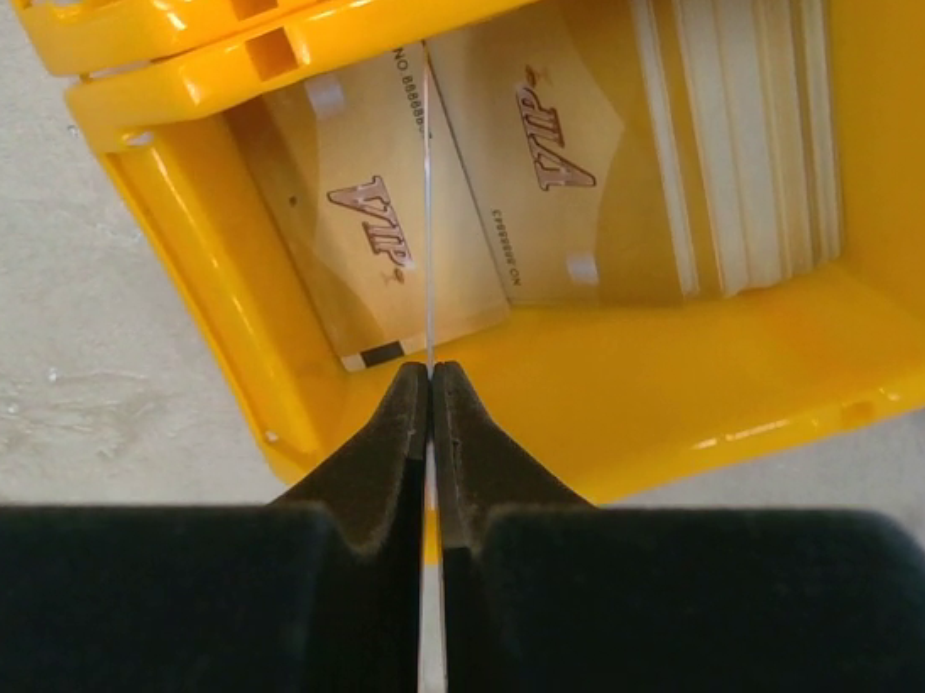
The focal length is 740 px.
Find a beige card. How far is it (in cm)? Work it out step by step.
Location: (332, 130)
Edge pixels: (286, 241), (466, 180)
Size in the image = √((466 - 286)² + (241 - 180)²) = 190 px
Physical size ≈ 5.3 cm
Depth = focal length · physical size / size in the image = 740 · 5.3 / 190 = 20.6 cm
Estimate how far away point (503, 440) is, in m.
0.099
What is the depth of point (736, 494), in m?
0.271
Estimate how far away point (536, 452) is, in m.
0.175
